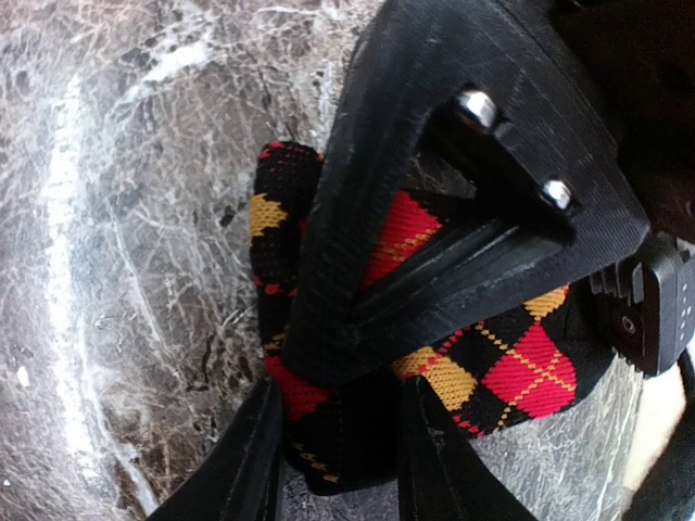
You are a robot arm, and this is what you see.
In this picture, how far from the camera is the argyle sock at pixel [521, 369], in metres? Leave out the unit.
0.112
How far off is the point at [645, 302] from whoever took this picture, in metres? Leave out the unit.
0.083
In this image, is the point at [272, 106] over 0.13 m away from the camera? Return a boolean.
False
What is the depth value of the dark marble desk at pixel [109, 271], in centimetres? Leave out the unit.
7.7
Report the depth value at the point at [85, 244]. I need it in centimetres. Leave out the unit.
7.5
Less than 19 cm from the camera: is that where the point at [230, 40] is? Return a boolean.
True
